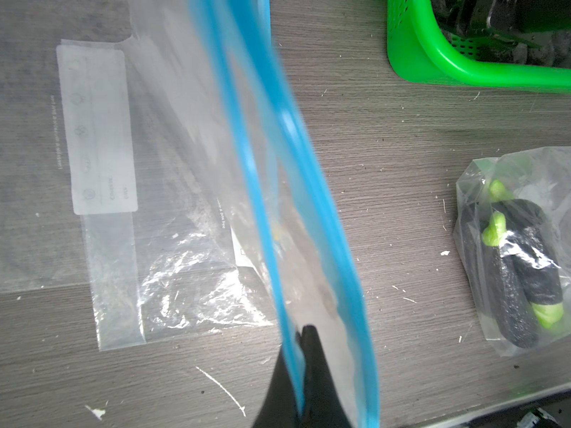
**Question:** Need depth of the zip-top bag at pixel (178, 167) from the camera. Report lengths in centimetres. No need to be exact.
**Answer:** 23 cm.

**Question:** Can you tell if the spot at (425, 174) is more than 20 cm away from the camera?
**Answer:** Yes.

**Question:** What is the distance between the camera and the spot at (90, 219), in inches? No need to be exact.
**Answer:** 9 in.

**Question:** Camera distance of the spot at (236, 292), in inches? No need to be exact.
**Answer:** 10 in.

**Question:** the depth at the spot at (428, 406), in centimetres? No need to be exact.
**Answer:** 31 cm.

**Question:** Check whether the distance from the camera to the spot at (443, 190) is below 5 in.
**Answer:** No.

